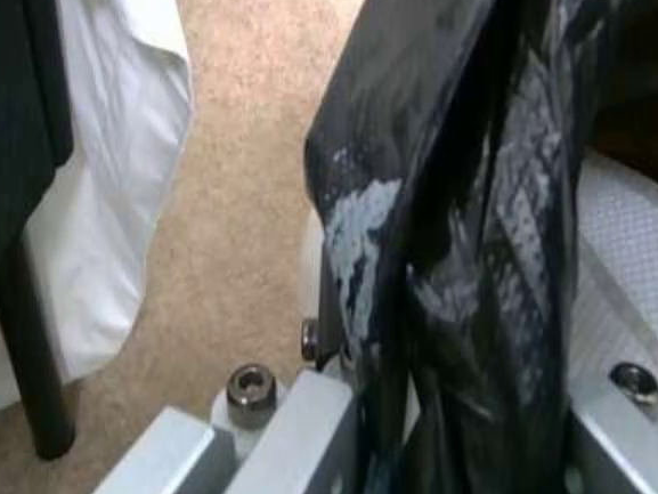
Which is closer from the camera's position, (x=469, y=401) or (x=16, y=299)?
(x=469, y=401)

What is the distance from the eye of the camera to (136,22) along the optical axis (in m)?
0.178

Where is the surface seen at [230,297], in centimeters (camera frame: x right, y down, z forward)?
(-8.5, 3.3, 49.6)

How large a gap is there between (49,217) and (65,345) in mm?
85

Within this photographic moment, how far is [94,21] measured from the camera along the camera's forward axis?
0.240 metres

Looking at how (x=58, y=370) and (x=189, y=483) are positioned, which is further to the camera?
(x=58, y=370)

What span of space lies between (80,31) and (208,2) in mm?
488

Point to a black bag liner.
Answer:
[488, 154]

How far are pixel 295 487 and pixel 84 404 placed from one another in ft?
1.315

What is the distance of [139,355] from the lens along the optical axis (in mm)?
454

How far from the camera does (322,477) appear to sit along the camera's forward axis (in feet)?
0.263

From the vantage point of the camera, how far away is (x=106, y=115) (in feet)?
0.870

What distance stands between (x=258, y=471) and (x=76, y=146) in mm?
261

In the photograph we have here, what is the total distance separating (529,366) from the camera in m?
0.079

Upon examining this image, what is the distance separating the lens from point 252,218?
0.545 metres

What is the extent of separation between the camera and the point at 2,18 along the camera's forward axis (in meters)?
0.215

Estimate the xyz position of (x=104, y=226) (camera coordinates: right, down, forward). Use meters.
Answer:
(-0.132, -0.009, 0.332)

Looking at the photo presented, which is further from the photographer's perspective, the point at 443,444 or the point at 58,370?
the point at 58,370
